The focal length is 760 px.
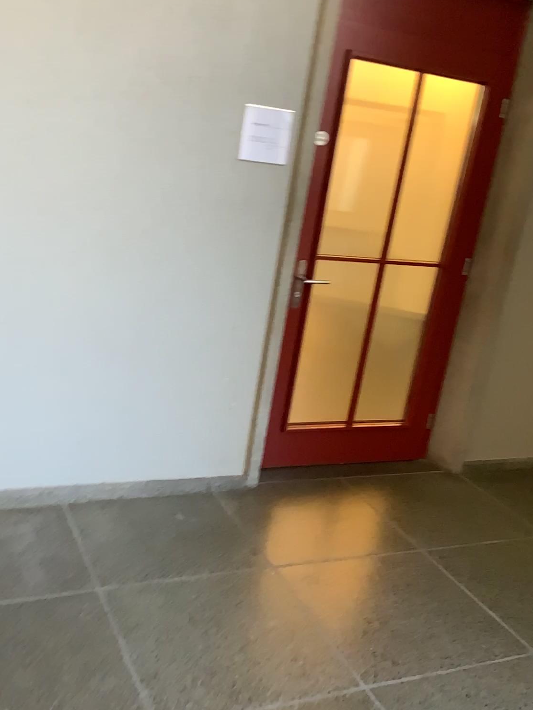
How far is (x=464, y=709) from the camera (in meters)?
2.39

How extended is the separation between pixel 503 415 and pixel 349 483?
104cm

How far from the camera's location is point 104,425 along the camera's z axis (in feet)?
10.6

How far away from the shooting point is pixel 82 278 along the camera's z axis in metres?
2.99

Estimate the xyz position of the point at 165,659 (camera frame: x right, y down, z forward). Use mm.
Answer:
(-318, 959, 2391)

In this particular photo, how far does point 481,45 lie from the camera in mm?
3631

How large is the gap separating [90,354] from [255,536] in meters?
1.03

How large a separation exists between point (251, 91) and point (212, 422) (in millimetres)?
1433

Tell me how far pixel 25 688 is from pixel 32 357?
128 centimetres

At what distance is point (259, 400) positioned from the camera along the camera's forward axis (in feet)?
11.6

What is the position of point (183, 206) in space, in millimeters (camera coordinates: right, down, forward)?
(-335, -598, 3074)

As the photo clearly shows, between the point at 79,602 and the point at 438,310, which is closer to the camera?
the point at 79,602

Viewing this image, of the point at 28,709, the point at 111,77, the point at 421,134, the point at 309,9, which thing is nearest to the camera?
the point at 28,709

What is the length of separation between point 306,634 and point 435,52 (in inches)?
102

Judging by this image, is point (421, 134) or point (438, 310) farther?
point (438, 310)

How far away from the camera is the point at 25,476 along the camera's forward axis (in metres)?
3.14

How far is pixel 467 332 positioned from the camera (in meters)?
3.99

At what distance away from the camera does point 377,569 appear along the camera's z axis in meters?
3.11

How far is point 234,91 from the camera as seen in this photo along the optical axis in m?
3.01

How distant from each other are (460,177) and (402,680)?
95.1 inches

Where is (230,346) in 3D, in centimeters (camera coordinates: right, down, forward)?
(-16, -4, 339)

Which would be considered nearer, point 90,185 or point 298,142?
point 90,185

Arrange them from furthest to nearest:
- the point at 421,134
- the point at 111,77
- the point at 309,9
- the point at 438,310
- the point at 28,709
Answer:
the point at 438,310
the point at 421,134
the point at 309,9
the point at 111,77
the point at 28,709
